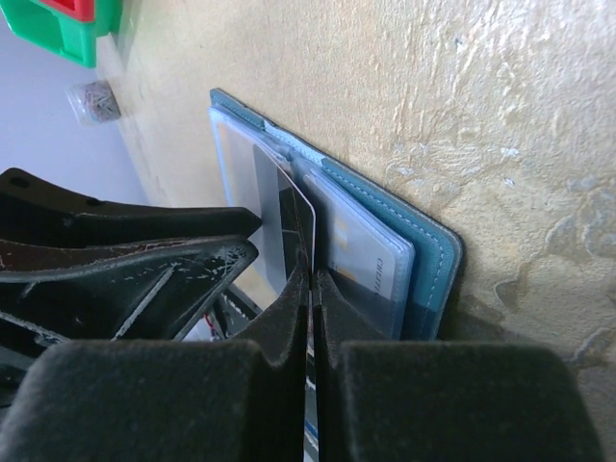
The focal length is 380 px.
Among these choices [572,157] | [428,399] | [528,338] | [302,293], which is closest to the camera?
[428,399]

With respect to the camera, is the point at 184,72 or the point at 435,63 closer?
the point at 435,63

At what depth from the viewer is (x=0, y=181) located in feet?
0.557

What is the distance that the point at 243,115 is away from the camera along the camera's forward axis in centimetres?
17.1

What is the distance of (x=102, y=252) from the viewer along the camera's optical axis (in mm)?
154

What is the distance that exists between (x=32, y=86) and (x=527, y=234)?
0.764 m

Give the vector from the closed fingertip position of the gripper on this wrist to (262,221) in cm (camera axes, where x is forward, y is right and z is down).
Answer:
(3.8, -2.5, -2.3)

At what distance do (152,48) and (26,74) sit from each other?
1.618ft

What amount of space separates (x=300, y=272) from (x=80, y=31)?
295mm

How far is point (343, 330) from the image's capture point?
0.084m

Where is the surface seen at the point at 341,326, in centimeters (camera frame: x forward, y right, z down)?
(8.7, 0.6, 2.1)

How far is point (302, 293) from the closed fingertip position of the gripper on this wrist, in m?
0.036

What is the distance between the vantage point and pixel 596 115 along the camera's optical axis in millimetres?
60

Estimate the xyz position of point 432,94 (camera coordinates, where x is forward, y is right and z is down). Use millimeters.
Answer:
(85, 27, -32)

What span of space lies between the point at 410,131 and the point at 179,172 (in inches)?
12.03

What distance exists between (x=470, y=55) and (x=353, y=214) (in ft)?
0.180

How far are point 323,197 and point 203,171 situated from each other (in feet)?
0.589

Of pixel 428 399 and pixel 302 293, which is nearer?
pixel 428 399

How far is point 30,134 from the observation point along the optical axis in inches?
24.19

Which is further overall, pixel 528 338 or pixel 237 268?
pixel 237 268

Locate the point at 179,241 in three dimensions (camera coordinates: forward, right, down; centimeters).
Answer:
(15.9, -5.7, 0.2)

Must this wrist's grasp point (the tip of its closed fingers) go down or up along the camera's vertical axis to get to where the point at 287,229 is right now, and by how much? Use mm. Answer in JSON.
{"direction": "up", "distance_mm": 19}

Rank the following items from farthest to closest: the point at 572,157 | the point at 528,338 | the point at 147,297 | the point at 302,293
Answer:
the point at 147,297
the point at 302,293
the point at 528,338
the point at 572,157

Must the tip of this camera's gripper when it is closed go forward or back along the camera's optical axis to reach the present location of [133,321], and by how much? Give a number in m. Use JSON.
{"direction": "forward", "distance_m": 0.020}

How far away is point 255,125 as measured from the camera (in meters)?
0.164

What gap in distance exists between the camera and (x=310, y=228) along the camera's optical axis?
13.8 cm

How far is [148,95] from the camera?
34.2 cm
